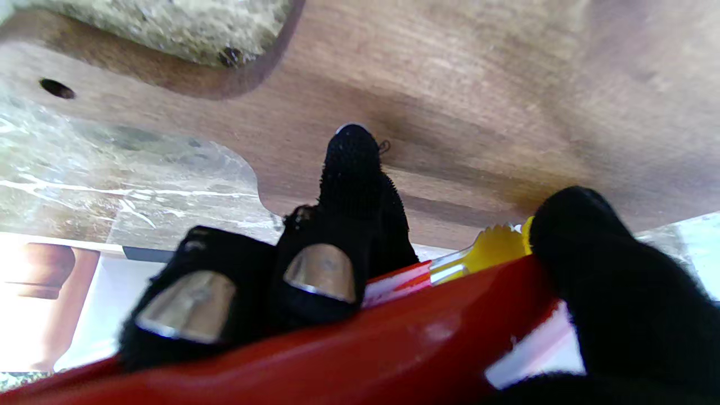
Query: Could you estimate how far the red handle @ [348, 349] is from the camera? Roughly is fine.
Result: 2 inches
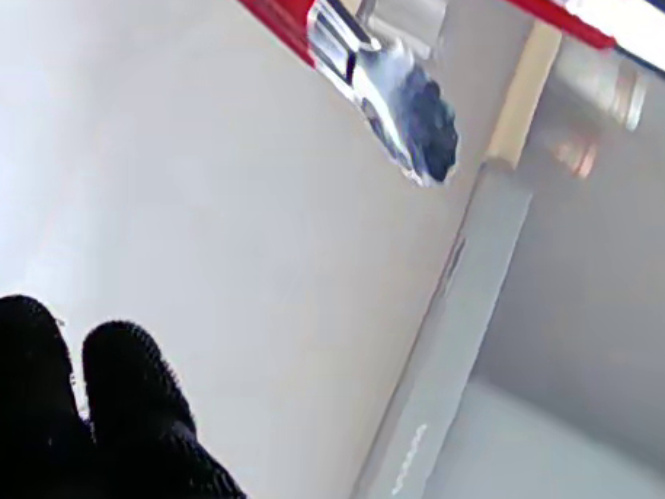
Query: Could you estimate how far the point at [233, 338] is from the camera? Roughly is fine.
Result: 29 inches
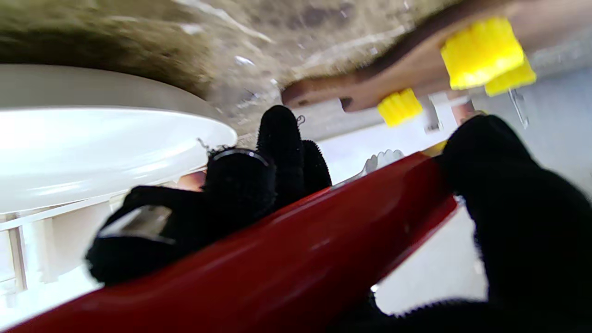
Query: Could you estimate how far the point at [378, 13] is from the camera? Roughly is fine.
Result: 6 inches
